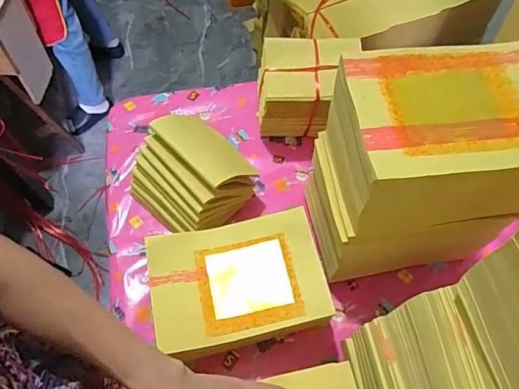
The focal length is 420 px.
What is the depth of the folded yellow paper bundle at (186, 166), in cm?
66.6
